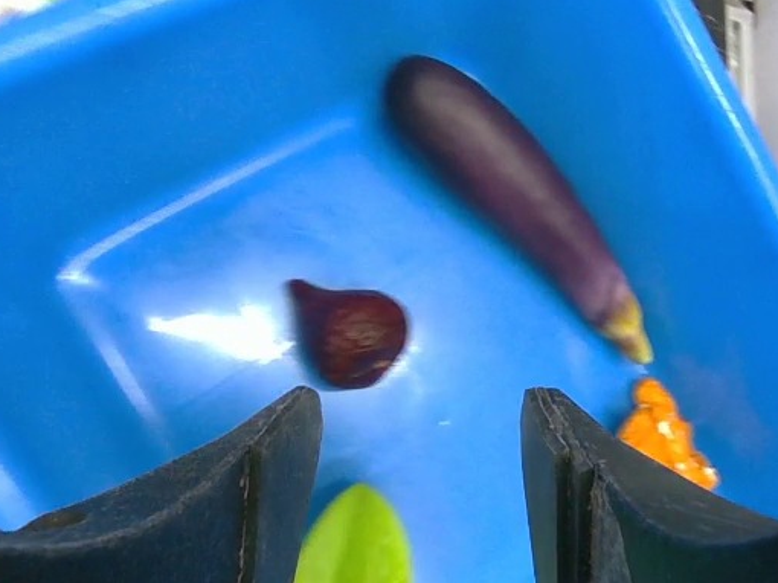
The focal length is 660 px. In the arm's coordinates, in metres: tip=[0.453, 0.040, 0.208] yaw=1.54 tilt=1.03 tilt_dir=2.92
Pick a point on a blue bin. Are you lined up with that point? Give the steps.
Blue bin: pixel (84, 177)
Going straight down, the gripper lands at: (315, 404)
Gap right in the picture: about -0.098 m
Gap up in the picture: about 0.088 m
Picture right, in the arm's axes = (cos(yaw), sin(yaw)) = (cos(1.54), sin(1.54)) = (0.031, 1.000)
Picture up, in the arm's axes = (-sin(yaw), cos(yaw)) = (-1.000, 0.031)
Move = gap right * picture right + gap up * picture up = -0.098 * (0.031, 1.000) + 0.088 * (-1.000, 0.031) = (-0.091, -0.095) m
New position = tip + move = (0.453, 0.040) + (-0.091, -0.095) = (0.362, -0.055) m
Length of the move = sqrt((-0.091)^2 + (-0.095)^2) = 0.132 m
Lined up (within 0.02 m)? 0.132 >= 0.02, so no
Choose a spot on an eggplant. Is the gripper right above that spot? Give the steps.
Eggplant: pixel (461, 128)
Going straight down, the gripper lands at: (315, 404)
Gap right in the picture: about 0.059 m
Gap up in the picture: about 0.128 m
Picture right, in the arm's axes = (cos(yaw), sin(yaw)) = (cos(1.54), sin(1.54)) = (0.031, 1.000)
Picture up, in the arm's axes = (-sin(yaw), cos(yaw)) = (-1.000, 0.031)
Move = gap right * picture right + gap up * picture up = 0.059 * (0.031, 1.000) + 0.128 * (-1.000, 0.031) = (-0.126, 0.063) m
New position = tip + move = (0.453, 0.040) + (-0.126, 0.063) = (0.327, 0.103) m
Length of the move = sqrt((-0.126)^2 + 0.063^2) = 0.141 m
Lined up (within 0.02 m)? 0.141 >= 0.02, so no
